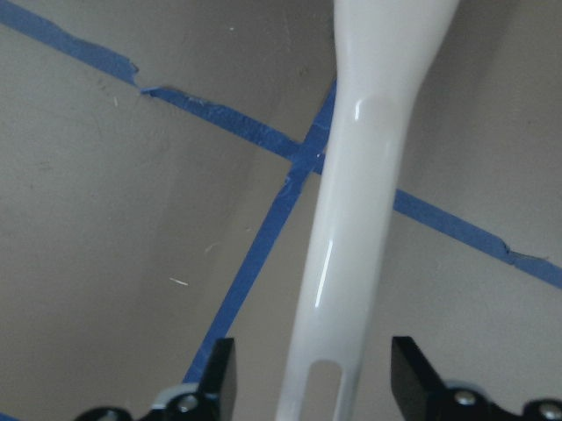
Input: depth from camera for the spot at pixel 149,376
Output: 9.3 inches
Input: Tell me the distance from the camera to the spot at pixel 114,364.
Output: 9.3 inches
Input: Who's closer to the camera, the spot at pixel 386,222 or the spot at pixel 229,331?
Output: the spot at pixel 386,222
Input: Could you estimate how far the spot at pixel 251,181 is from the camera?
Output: 7.5 inches
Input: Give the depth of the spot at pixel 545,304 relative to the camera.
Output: 8.1 inches
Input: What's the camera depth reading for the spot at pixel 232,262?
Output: 8.1 inches
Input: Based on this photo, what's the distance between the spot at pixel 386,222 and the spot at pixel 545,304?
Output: 4.9 inches
